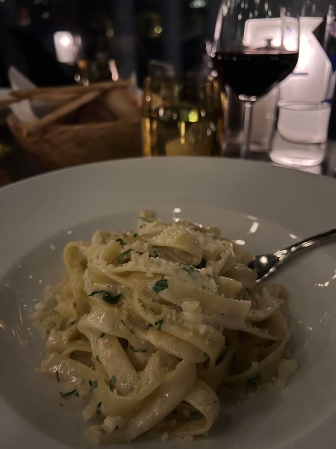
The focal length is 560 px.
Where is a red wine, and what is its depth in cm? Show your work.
Pixel: (254, 69)
Endpoints: (218, 73), (295, 66)
Size in the image = √((295 - 218)² + (73 - 66)²) = 77 px
Physical size ≈ 7.8 cm
Distance from the camera = focal length · physical size / size in the image = 560 · 7.8 / 77 = 56.7 cm
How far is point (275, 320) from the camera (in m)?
0.456
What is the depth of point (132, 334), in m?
0.430
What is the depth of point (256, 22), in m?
0.569
